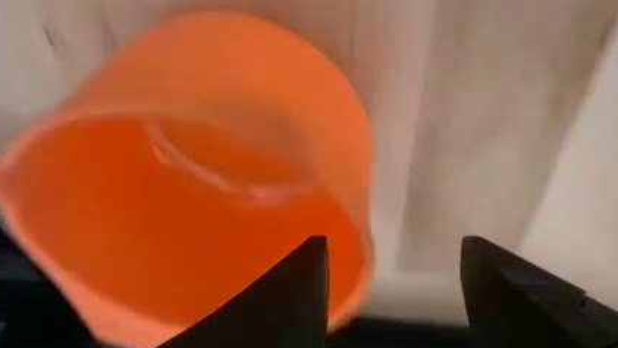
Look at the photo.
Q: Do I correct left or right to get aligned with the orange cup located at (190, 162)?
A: left
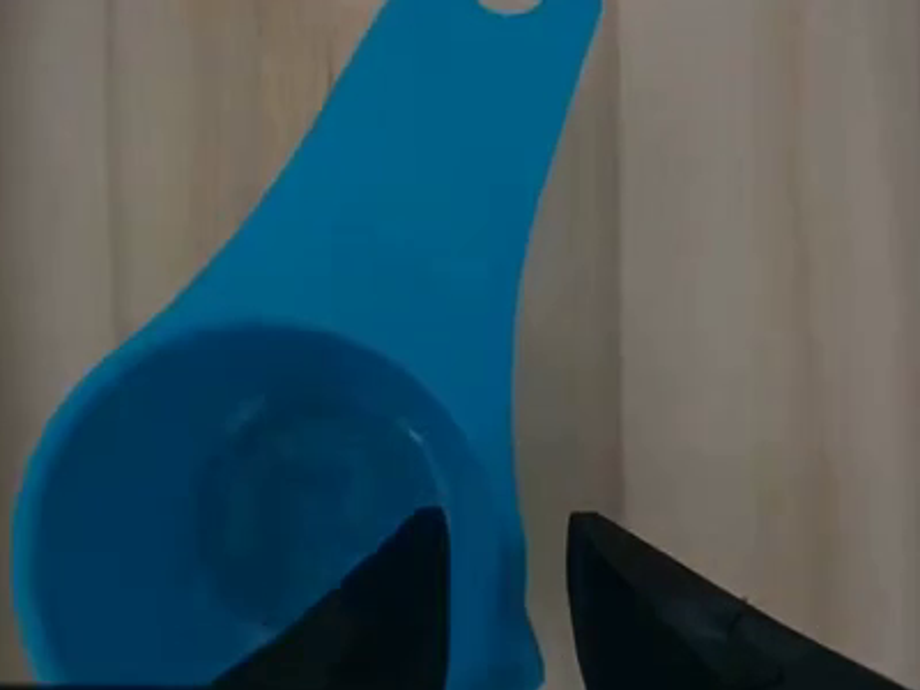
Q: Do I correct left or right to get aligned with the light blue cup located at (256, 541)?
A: left
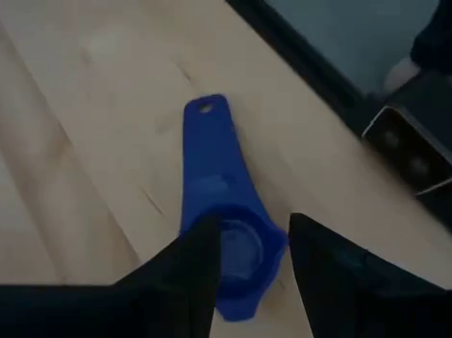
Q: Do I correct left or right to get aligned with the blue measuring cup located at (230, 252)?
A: left
